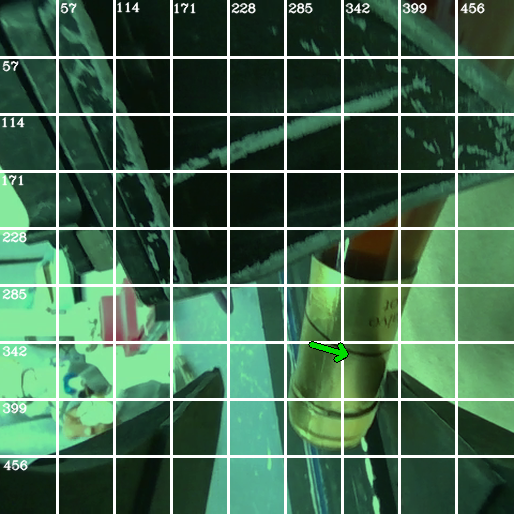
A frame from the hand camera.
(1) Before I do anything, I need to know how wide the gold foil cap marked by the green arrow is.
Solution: 25 millimetres
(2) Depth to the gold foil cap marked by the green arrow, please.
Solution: 125 millimetres
